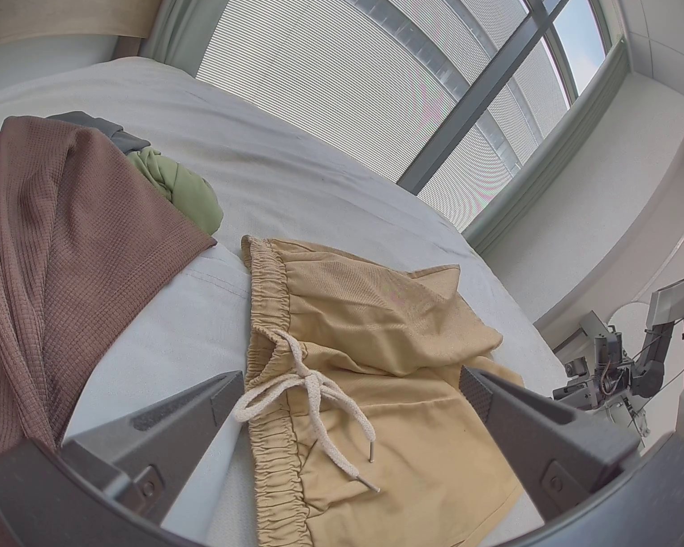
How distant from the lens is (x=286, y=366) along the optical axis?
149 mm

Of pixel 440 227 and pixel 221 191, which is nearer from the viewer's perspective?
pixel 221 191

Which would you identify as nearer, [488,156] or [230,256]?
[230,256]

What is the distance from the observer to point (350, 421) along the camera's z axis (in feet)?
0.56

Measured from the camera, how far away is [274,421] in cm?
13.7

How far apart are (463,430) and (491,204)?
6.152ft

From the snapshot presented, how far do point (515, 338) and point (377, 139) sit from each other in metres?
1.19

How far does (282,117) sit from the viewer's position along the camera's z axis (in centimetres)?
96.6

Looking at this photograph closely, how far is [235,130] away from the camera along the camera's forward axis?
18.11 inches

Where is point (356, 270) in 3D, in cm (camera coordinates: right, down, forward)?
(1.4, -0.3, 22.6)

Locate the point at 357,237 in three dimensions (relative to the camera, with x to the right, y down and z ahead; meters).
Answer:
(0.029, -0.067, 0.426)

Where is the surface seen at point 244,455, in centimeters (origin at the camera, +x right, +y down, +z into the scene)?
(-6.2, 11.6, 12.0)

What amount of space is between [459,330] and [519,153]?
186.4 cm

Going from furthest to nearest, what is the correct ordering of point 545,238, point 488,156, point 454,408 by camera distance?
point 545,238 → point 488,156 → point 454,408

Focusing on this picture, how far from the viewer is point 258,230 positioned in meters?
0.28

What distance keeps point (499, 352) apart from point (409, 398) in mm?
362

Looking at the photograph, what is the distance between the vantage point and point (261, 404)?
0.13m

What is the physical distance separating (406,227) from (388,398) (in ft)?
1.81

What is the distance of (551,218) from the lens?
150.6 centimetres

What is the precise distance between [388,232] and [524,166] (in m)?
1.73

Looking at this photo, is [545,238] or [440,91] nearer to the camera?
[440,91]

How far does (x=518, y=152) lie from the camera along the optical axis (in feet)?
4.47

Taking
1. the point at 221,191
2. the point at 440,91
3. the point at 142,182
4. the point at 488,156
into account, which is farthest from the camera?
the point at 488,156
